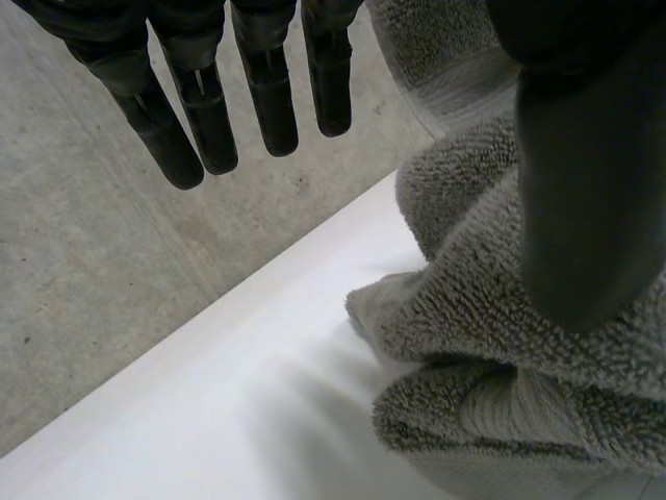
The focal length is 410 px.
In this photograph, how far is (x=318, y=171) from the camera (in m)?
0.67

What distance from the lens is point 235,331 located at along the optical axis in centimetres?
44.9

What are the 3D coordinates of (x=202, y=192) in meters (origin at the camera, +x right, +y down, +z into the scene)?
(-0.188, -0.088, 0.584)

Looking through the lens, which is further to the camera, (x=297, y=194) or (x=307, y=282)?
(x=297, y=194)

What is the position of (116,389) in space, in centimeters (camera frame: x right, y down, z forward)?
(-25.9, 16.1, 48.2)

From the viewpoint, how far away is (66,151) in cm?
50.5

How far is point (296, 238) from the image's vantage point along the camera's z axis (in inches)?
25.64

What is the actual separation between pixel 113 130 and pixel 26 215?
147 millimetres

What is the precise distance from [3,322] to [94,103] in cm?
28.8

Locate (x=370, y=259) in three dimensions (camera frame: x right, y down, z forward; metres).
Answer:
(0.040, 0.007, 0.440)

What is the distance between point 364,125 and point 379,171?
8.3 cm

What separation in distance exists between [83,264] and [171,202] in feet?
0.44

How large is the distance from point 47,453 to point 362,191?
55.0cm

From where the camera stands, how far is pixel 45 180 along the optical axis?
1.624 ft

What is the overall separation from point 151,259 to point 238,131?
224 mm

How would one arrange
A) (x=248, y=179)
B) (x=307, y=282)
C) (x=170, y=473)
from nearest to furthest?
1. (x=170, y=473)
2. (x=307, y=282)
3. (x=248, y=179)

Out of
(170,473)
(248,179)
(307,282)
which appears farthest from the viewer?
(248,179)

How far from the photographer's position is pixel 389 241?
0.46 m

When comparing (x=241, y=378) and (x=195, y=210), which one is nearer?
(x=241, y=378)

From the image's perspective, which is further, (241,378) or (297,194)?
(297,194)

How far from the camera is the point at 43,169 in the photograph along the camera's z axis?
49.4 centimetres

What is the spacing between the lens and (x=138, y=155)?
0.54 m

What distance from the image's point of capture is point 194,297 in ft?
1.91
